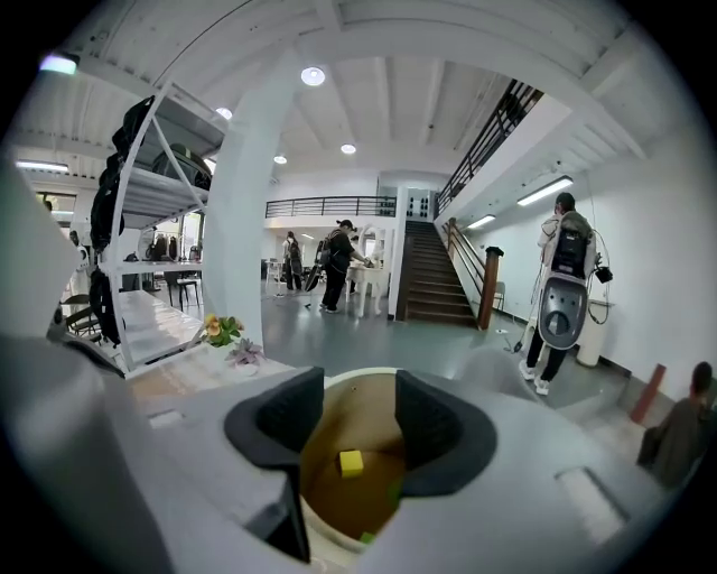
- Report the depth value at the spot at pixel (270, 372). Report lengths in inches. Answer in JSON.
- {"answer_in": 15.8}
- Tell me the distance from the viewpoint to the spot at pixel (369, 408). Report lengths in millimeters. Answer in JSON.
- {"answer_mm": 180}
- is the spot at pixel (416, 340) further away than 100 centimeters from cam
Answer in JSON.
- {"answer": true}
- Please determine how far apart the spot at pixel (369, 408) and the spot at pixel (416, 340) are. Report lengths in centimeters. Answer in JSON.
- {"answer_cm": 190.6}
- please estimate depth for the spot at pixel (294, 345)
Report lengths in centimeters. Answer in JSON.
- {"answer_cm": 159.5}
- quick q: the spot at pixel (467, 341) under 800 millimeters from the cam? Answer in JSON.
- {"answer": false}
